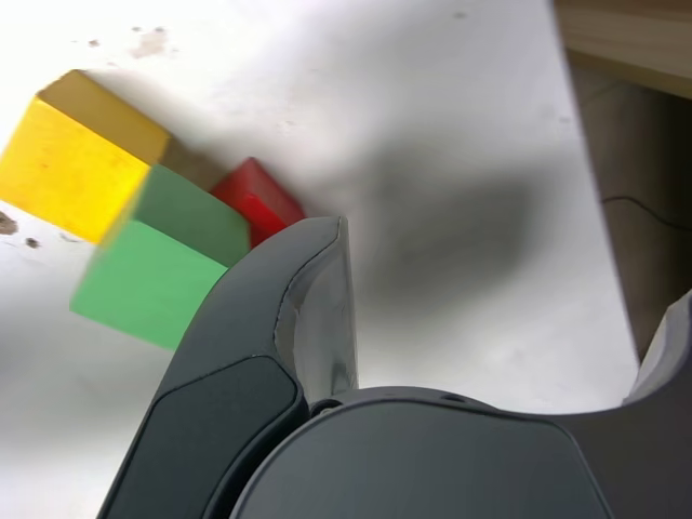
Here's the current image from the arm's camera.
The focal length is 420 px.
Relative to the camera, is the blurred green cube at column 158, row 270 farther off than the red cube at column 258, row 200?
no

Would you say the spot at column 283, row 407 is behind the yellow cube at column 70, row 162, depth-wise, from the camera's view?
no

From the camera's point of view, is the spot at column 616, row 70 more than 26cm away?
yes

